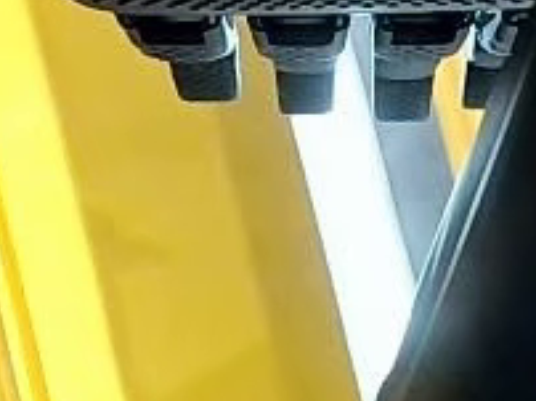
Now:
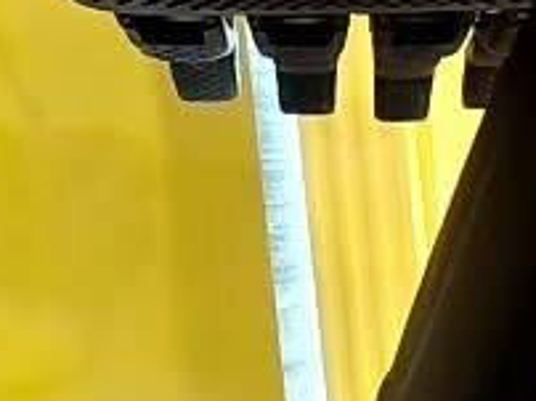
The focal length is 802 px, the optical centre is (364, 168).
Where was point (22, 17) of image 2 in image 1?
[122, 130]
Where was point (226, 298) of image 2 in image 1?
[311, 352]
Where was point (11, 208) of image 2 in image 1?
[138, 295]
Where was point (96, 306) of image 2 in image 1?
[214, 372]
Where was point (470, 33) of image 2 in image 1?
on the gripper
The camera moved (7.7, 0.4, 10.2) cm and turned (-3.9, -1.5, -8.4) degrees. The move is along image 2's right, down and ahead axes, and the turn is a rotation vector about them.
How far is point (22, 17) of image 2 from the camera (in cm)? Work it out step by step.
In image 1: (122, 130)
Lens distortion: small
Corrected for the turn = (122, 130) rotated by (3.9, 1.5, 8.4) degrees = (155, 42)
Disparity in x = 155 - 22 = 133 px
Pixels from centre = 155 - 364 = -209 px
Depth = (focal length * move right - pixels from centre * move ahead) / disparity = (802 * 7.7 - (-209) * 10.2) / 133 = (6175.4 - (-2131.8)) / 133 = 8307.2 / 133 = 62.5 cm
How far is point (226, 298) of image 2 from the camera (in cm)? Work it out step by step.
In image 1: (311, 352)
Lens distortion: small
Corrected for the turn = (311, 352) rotated by (3.9, 1.5, 8.4) degrees = (311, 287)
Disparity in x = 311 - 226 = 85 px
Pixels from centre = 311 - 364 = -53 px
Depth = (focal length * move right - pixels from centre * move ahead) / disparity = (802 * 7.7 - (-53) * 10.2) / 85 = (6175.4 - (-540.6)) / 85 = 6716 / 85 = 79.0 cm
